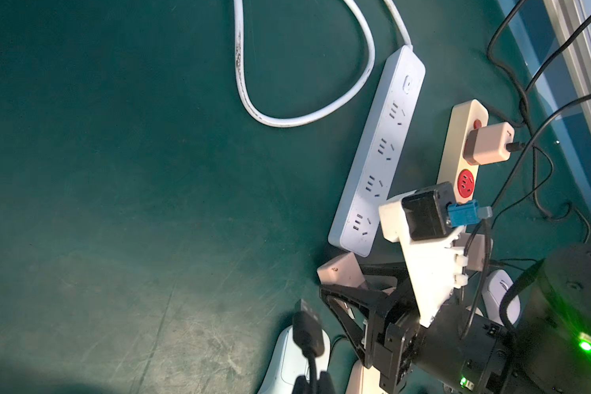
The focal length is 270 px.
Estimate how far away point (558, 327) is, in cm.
14.7
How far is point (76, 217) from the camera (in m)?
0.190
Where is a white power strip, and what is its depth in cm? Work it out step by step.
Location: (386, 128)
Edge pixels: (347, 249), (412, 51)
Apparent size = sqrt((412 - 347)**2 + (249 - 51)**2) = 208 px
True size ~ 21.8 cm
Depth = focal length * true size / apparent size = 270 * 21.8 / 208 = 28.3 cm
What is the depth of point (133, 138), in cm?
20.3
